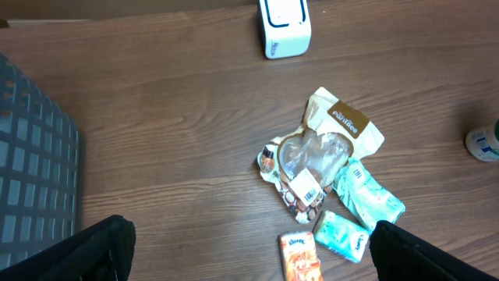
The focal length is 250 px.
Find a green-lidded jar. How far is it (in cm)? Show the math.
Pixel: (482, 137)
Endpoints: (482, 128), (482, 160)
Apparent size = 160 − 128 = 32 px
True size ≈ 5.9 cm
Depth = focal length × true size ÷ apparent size = 250 × 5.9 ÷ 32 = 46.1 cm
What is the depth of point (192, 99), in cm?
48.6
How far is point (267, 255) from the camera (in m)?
0.402
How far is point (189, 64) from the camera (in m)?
0.511
